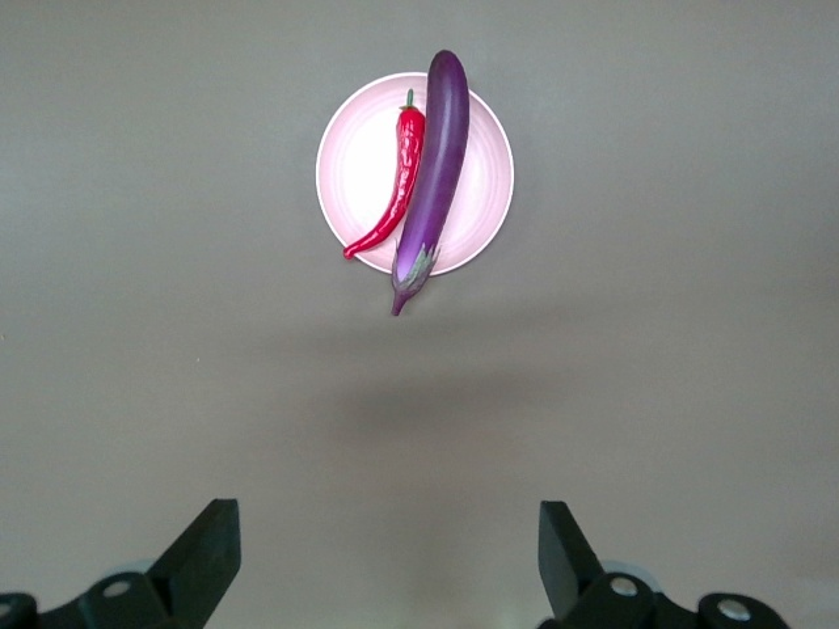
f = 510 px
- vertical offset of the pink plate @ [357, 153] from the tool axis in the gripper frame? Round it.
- 8 in up
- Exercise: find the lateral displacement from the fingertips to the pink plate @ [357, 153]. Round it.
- 2 in to the left
